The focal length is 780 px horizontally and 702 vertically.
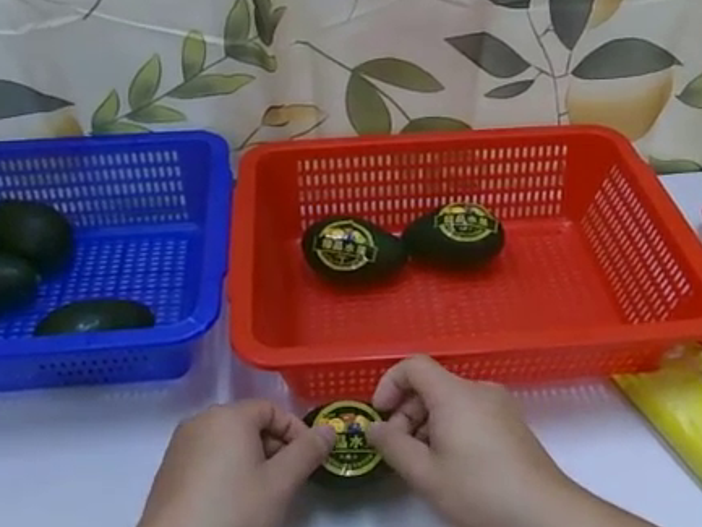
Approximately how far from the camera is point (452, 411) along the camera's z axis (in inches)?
17.45

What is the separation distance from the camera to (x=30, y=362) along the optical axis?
0.550 m

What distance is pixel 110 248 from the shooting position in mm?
746

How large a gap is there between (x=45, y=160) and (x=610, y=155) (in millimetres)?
519

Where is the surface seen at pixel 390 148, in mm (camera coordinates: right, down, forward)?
(36, -118, 707)

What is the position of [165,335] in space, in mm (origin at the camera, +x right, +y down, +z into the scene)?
(-125, 53, 536)

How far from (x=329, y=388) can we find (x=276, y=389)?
0.051 m

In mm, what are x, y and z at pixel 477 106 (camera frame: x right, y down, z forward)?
(118, -162, 710)

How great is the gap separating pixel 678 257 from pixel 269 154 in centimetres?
34.2

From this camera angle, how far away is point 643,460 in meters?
0.617

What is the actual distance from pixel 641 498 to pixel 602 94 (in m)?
0.388

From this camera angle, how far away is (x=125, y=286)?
0.705 metres

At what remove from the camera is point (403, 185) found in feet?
2.741

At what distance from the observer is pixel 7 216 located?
27.33 inches

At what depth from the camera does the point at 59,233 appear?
70.0 cm

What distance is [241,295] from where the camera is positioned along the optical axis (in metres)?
0.555
